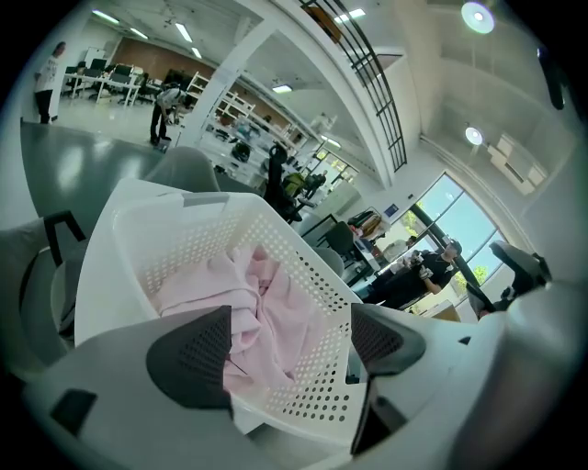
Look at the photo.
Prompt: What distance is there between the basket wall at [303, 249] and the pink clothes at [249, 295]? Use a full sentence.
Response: The direct distance between the basket wall at [303, 249] and the pink clothes at [249, 295] works out to 14.9 centimetres.

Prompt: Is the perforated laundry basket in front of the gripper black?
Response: No, the perforated basket is white.

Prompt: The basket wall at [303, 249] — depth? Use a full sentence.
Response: The basket wall at [303, 249] has a depth from the camera of 29.0 centimetres.

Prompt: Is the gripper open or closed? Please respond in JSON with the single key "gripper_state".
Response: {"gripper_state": "open"}

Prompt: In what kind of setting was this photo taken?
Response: The photo was taken in a large, bright indoor workspace resembling an open-plan office or laboratory, with desks and chairs.

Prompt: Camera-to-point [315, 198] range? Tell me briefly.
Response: The range from the camera to point [315, 198] is 612.0 centimetres.

